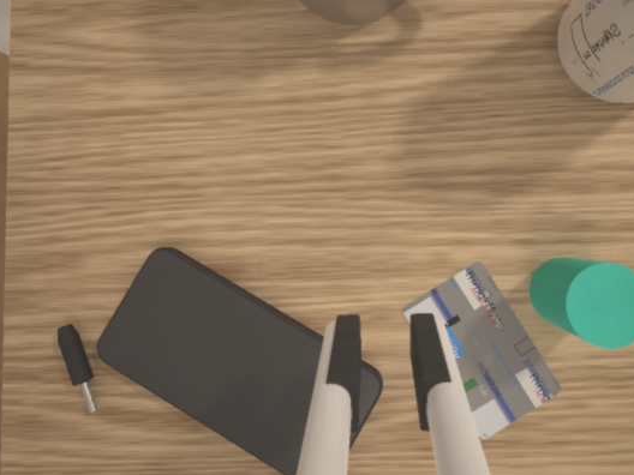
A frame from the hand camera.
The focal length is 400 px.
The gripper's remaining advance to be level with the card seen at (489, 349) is 5 cm.
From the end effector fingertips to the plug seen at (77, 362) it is 18 cm.
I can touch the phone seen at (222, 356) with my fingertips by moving 9 cm left, 4 cm down and 5 cm forward.
